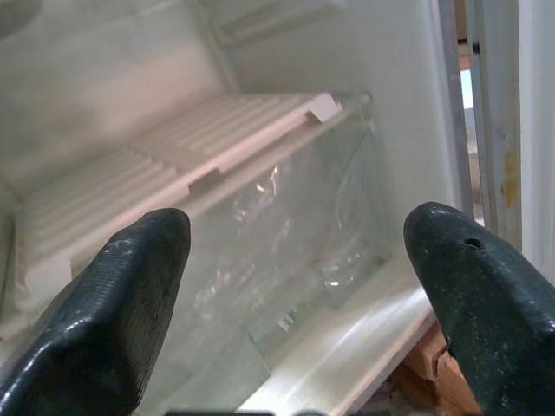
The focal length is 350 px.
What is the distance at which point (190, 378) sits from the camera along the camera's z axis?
1.141 feet

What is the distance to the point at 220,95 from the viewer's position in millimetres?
540

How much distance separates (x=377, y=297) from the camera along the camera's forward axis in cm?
44.8

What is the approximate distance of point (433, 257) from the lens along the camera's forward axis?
86mm

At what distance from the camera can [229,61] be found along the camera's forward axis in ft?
1.823

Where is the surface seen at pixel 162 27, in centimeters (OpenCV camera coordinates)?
(-17.1, -25.9, 49.9)

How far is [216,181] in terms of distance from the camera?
314mm

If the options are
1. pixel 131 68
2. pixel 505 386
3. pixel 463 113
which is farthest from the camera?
pixel 131 68

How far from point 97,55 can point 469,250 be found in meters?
0.527

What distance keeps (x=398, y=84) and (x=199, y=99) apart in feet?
1.057

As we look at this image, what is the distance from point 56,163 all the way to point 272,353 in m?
0.369

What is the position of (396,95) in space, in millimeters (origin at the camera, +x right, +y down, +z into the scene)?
(120, -115, 362)

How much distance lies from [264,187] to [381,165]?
16.5 centimetres

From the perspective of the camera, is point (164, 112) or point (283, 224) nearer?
point (283, 224)

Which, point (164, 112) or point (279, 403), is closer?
point (279, 403)

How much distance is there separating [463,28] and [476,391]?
31.9 cm

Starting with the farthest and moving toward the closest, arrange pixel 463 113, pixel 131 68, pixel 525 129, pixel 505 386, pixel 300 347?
pixel 131 68, pixel 300 347, pixel 463 113, pixel 525 129, pixel 505 386

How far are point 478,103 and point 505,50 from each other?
56 mm

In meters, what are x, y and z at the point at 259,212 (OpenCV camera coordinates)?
(-0.022, 0.006, 0.353)

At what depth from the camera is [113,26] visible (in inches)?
18.31

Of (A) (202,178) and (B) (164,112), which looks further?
(B) (164,112)

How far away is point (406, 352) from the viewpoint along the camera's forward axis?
396 millimetres

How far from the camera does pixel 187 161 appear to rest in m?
0.327
